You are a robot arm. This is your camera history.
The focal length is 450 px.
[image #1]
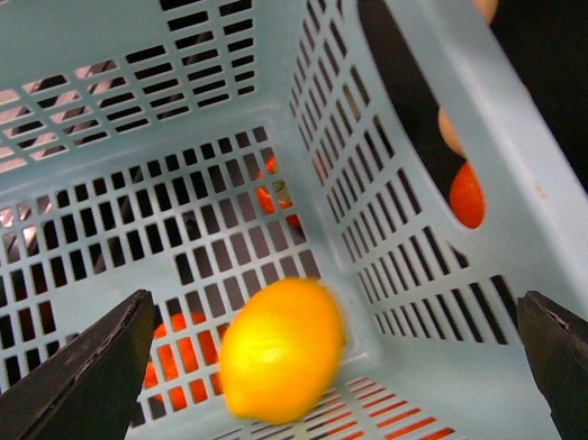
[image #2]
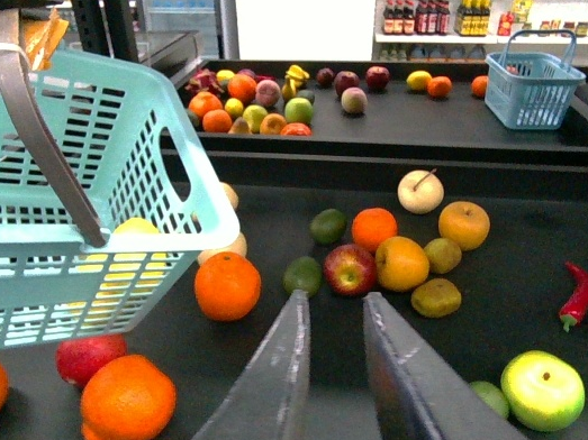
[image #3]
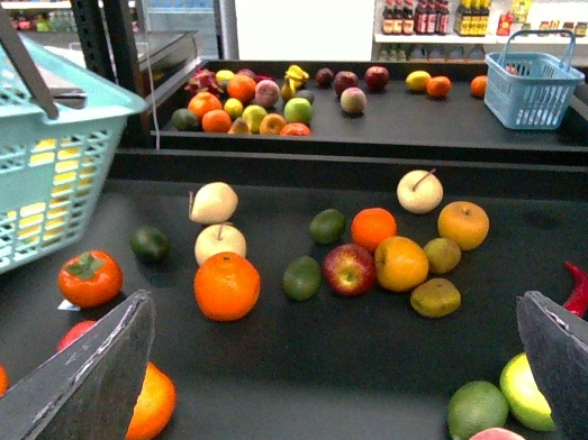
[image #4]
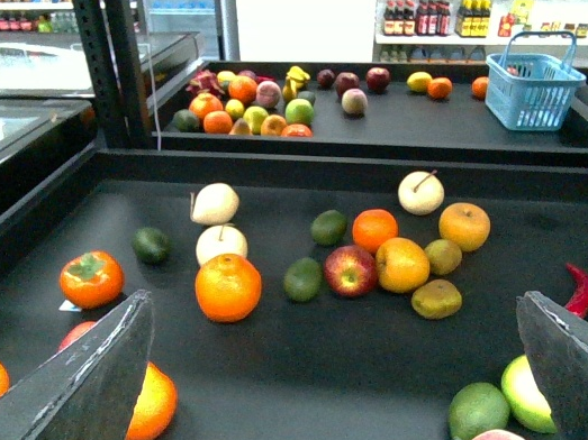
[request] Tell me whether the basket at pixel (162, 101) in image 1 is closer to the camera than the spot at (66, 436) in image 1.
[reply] no
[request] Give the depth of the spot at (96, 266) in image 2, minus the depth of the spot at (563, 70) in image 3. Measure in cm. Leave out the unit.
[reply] -94.7
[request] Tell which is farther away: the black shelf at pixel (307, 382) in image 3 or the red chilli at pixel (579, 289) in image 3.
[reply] red chilli
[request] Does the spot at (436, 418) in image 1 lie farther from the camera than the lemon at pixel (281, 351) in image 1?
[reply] no
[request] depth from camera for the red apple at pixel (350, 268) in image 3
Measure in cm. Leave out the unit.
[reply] 66.4
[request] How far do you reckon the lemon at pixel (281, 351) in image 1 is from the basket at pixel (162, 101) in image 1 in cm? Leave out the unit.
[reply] 18.5
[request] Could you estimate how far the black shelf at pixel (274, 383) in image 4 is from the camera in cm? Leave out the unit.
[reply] 57.0
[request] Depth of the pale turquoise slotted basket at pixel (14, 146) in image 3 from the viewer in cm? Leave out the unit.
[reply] 39.8
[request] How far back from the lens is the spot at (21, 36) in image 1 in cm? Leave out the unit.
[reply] 21.6
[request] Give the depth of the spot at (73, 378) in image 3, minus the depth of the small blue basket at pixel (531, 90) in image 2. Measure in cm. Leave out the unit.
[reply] -113.4
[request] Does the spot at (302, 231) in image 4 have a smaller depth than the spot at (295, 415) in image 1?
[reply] no
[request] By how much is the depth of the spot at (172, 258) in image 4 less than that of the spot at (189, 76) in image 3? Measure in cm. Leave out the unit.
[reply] 79.2
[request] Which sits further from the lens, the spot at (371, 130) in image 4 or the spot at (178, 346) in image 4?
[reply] spot at (371, 130) in image 4
